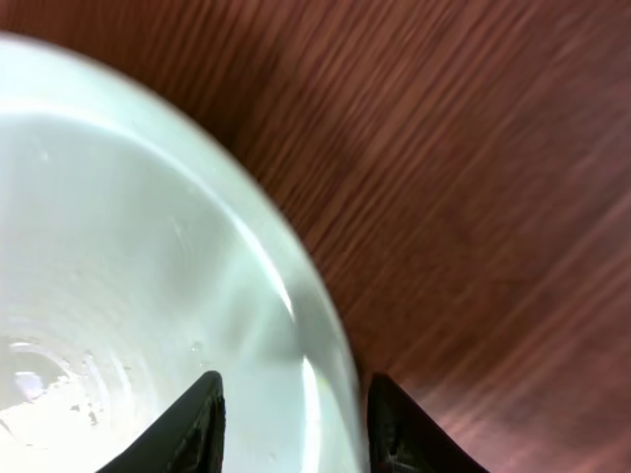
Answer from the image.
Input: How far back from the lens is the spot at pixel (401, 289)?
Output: 9.9 cm
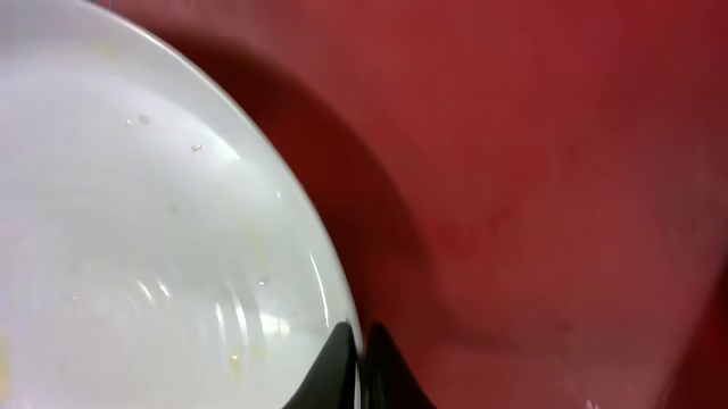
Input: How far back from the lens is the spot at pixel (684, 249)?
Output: 8.7 cm
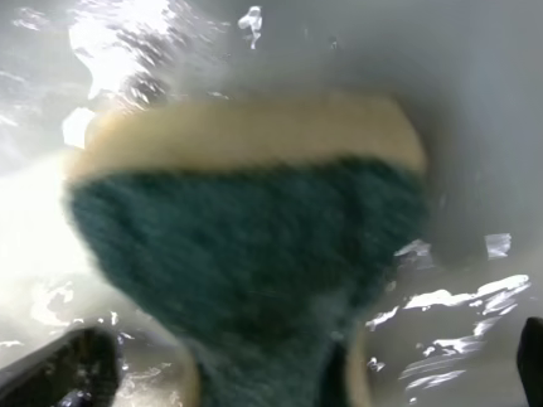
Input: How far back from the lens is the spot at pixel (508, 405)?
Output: 12.2 cm
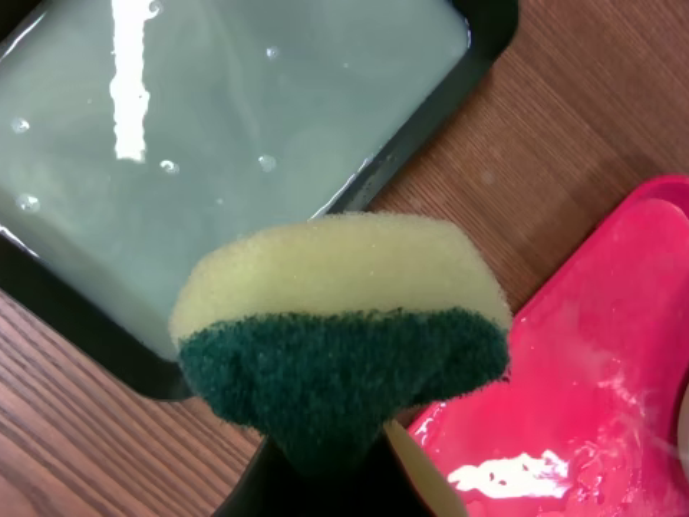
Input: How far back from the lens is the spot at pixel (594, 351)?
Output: 30.9 cm
